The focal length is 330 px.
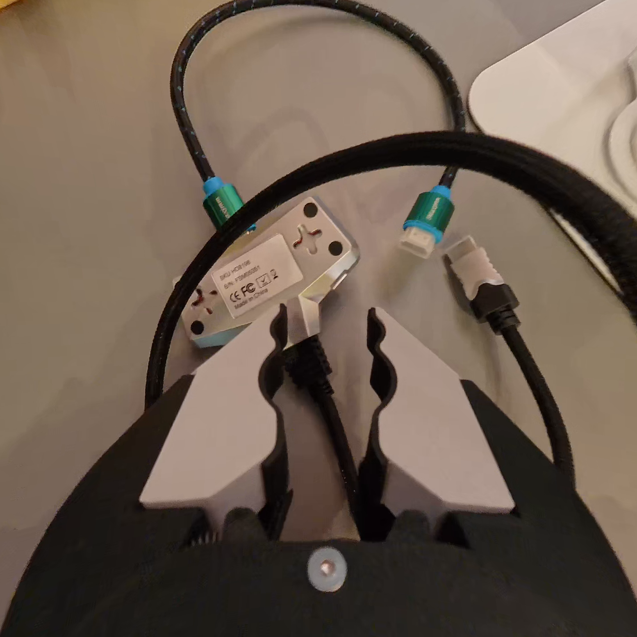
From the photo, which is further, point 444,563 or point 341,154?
point 341,154

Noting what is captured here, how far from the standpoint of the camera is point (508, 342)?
166 millimetres

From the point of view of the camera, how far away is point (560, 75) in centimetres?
22.0

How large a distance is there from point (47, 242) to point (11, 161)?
64 mm

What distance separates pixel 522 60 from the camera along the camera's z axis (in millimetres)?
224

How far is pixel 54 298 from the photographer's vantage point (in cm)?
19.8

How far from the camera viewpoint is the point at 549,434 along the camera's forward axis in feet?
0.502

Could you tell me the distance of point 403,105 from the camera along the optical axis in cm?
22.4

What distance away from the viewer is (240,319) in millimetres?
168

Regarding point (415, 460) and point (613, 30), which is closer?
point (415, 460)

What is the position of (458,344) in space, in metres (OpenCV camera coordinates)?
(0.079, 0.015, 0.183)

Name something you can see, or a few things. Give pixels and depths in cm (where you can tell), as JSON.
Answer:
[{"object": "silver HDMI switch", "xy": [273, 263], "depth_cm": 16.6}, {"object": "thick black braided cable", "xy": [486, 153]}, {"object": "loose black-and-grey plug", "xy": [476, 272], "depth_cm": 17.8}]

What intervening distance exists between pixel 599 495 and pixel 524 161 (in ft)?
0.601

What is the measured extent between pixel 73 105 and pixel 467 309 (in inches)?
11.17

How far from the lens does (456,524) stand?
57 millimetres

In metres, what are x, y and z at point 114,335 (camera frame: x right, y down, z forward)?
(-0.116, 0.011, 0.191)

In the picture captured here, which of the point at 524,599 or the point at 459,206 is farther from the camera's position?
the point at 459,206

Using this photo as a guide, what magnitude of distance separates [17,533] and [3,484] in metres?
0.026
